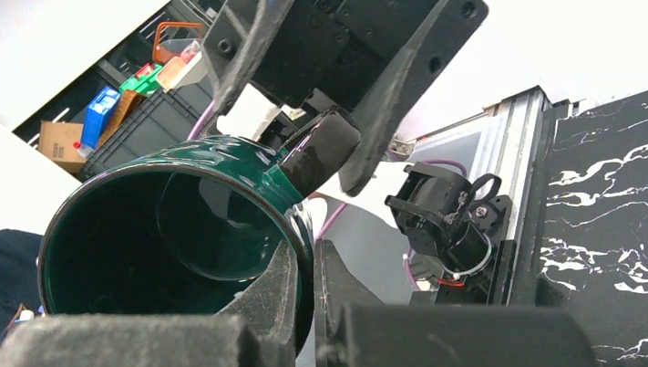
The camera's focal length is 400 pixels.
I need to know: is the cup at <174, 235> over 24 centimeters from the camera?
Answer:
no
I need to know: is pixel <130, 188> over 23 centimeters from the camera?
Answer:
no
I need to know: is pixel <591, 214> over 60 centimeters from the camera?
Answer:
no
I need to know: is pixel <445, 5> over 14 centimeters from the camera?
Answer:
yes
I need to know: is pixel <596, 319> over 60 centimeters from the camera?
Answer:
no
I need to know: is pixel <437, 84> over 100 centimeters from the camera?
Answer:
no
